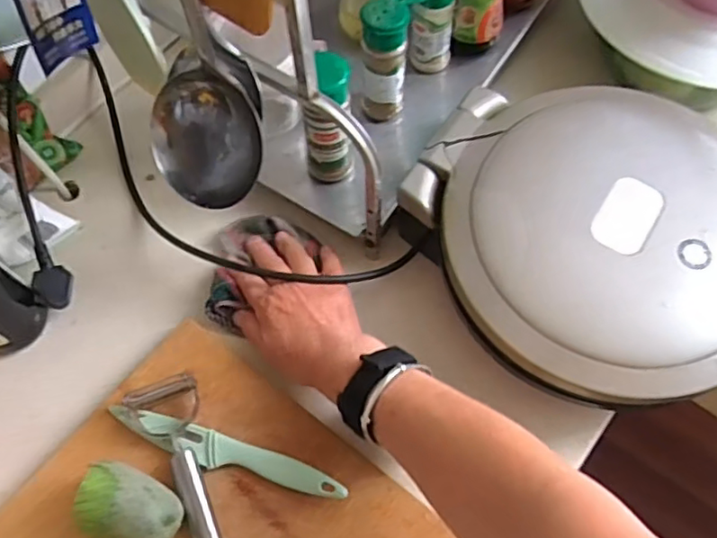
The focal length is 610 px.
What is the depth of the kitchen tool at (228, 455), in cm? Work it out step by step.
Opposite edges: (109, 410), (347, 497)
Actual span across the line of sight ≈ 19.6 cm
Apparent span = √((347 − 109)² + (497 − 410)²) = 253 px
Distance = focal length × actual span ÷ apparent span = 610 × 19.6 ÷ 253 = 47.3 cm
